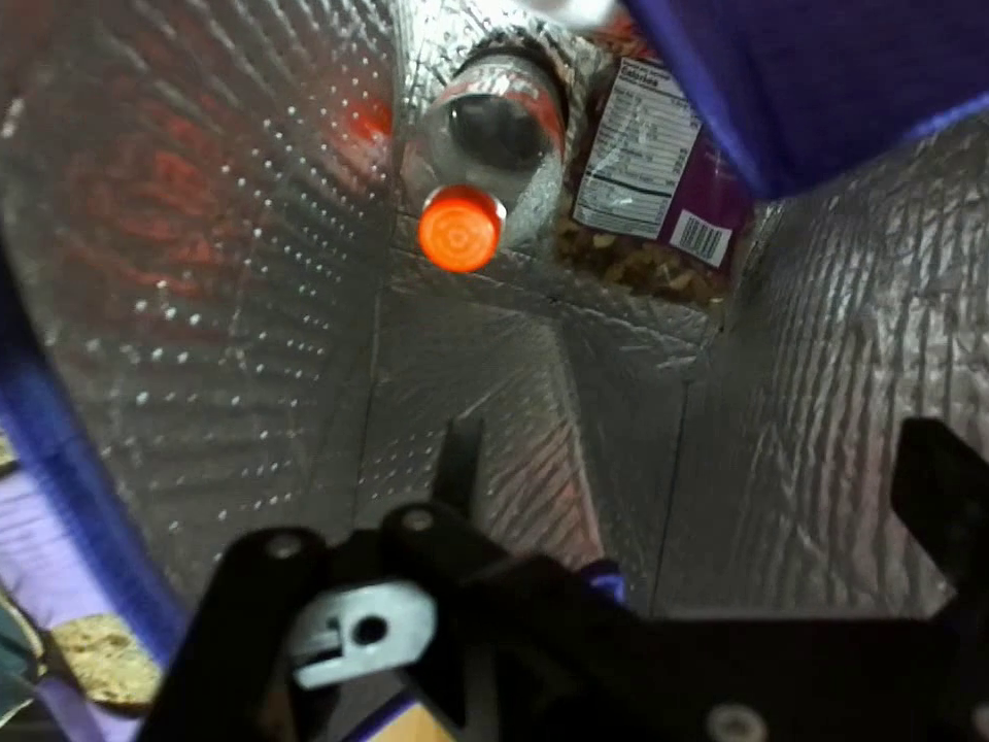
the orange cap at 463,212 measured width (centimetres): 3
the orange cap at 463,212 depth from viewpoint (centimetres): 28
